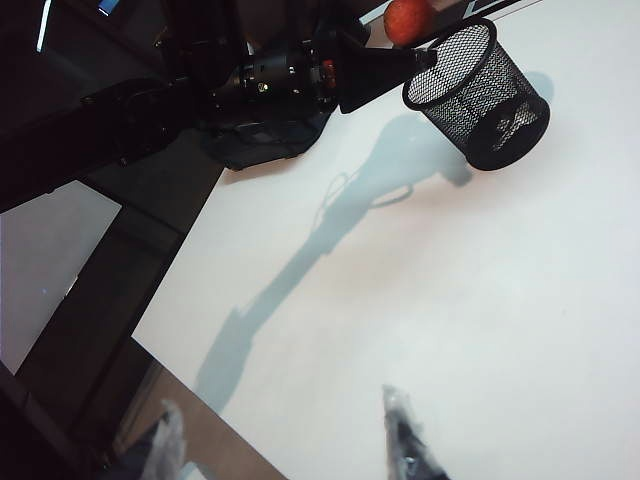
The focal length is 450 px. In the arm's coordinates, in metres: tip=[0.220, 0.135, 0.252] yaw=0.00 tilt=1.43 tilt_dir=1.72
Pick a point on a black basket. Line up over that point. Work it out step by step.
Black basket: at (474, 94)
Going straight down, the gripper lands: below the picture
Offset right in the picture: about 0.032 m
Offset up in the picture: about 0.304 m
Picture right, in the arm's axes = (cos(yaw), sin(yaw)) = (cos(0.00), sin(0.00)) = (1.000, 0.000)
Picture up, in the arm's axes = (-sin(yaw), cos(yaw)) = (0.000, 1.000)
Move = offset right * picture right + offset up * picture up = 0.032 * (1.000, 0.000) + 0.304 * (0.000, 1.000) = (0.032, 0.304) m
New position = tip + move = (0.220, 0.135) + (0.032, 0.304) = (0.252, 0.439) m
Length of the move = sqrt(0.032^2 + 0.304^2) = 0.306 m
Lined up already (within 0.02 m)? 0.306 >= 0.02, so no
